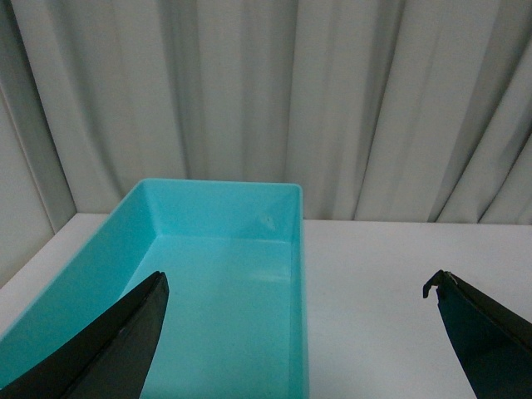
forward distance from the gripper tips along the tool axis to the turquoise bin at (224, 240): 355 millimetres
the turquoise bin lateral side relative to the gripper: left
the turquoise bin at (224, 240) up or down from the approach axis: down
